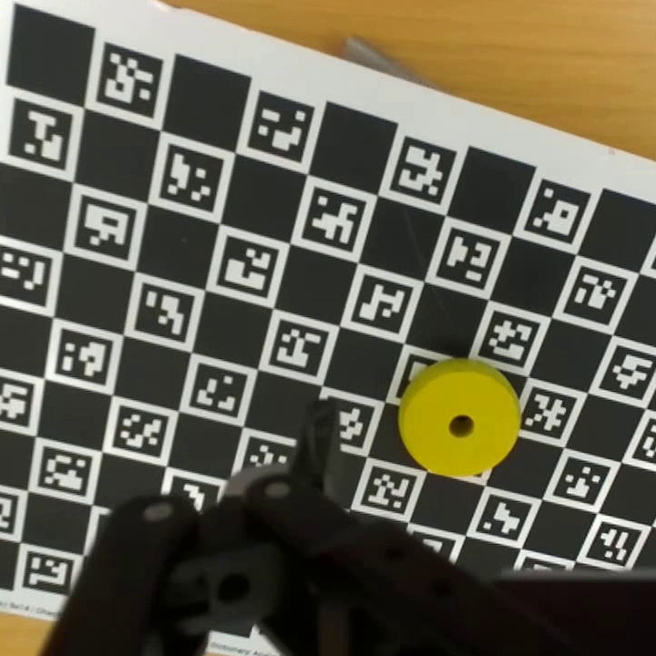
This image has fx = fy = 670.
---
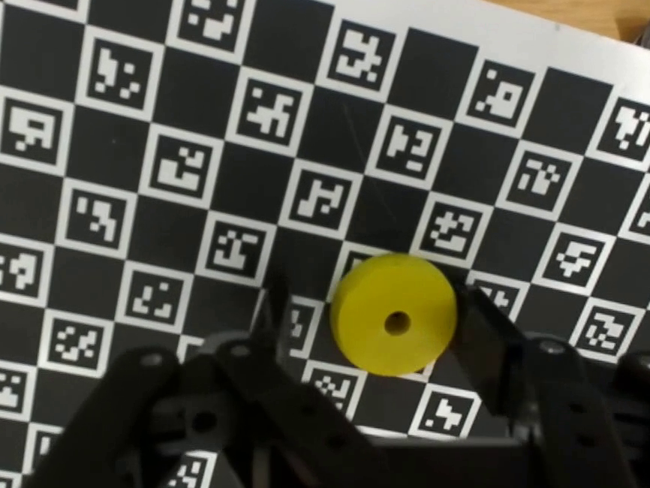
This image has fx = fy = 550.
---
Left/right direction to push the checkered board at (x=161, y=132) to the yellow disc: right.
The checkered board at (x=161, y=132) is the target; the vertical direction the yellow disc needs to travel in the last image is up.
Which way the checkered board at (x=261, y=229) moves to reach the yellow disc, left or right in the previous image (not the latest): right.
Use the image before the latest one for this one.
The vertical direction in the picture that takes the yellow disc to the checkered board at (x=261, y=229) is up.
